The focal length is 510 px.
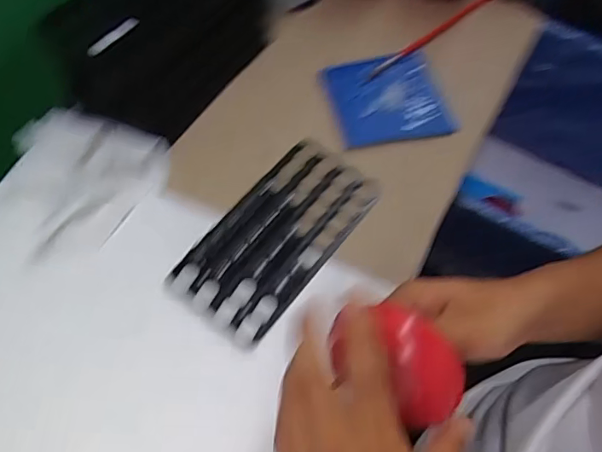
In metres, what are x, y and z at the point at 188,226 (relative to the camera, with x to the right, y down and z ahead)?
(-0.101, 0.000, 0.458)

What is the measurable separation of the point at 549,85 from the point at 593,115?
10.9 centimetres

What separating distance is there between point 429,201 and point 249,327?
0.255m

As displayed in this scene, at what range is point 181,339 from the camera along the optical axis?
1.365 ft

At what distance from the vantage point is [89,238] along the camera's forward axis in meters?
0.439

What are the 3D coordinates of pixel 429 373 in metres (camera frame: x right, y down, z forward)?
(0.075, 0.087, 0.302)

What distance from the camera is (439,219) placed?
1.873 feet

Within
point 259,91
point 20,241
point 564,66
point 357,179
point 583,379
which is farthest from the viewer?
point 564,66

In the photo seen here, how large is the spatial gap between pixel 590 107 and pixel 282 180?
27.04 inches

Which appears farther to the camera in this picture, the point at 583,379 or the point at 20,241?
the point at 20,241

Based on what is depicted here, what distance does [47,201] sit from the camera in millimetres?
440

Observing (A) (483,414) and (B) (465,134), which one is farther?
(B) (465,134)

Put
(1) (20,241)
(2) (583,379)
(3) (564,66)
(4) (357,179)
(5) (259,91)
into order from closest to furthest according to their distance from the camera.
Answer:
(2) (583,379), (1) (20,241), (4) (357,179), (5) (259,91), (3) (564,66)

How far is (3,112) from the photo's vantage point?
1.965ft

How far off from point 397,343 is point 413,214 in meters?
0.294

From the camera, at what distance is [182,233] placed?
0.454 metres

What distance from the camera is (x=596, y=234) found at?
3.196ft

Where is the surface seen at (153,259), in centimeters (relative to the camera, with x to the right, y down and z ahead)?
(-12.7, 2.9, 44.2)

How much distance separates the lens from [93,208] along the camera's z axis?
0.446 metres

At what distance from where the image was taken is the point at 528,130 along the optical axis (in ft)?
3.104

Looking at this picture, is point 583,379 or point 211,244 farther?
point 211,244

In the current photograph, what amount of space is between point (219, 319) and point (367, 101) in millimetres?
266

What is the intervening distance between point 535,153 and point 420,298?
766 millimetres
